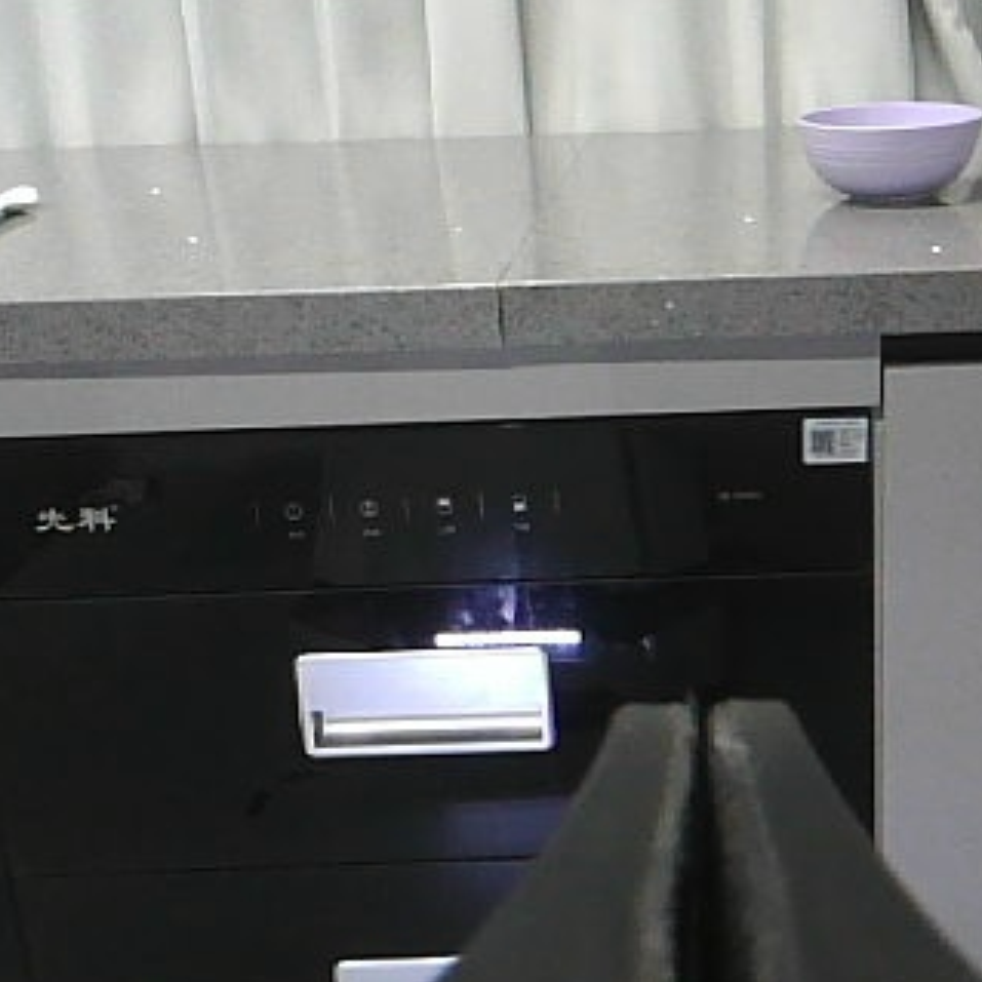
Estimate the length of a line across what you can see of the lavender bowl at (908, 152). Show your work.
Physical size: about 11.3 cm
Edges: (808, 152), (971, 152)
Size in pixels = 971 - 808 = 163 px
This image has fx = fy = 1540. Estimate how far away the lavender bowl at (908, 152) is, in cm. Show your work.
Distance = focal length * physical size / size in pixels = 1540 * 11.3 / 163 = 106.8 cm
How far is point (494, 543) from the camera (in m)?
0.982
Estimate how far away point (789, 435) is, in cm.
95.4
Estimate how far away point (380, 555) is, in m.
0.985
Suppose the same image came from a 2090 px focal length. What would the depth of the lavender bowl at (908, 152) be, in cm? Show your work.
Distance = focal length * physical size / size in pixels = 2090 * 11.3 / 163 = 144.9 cm
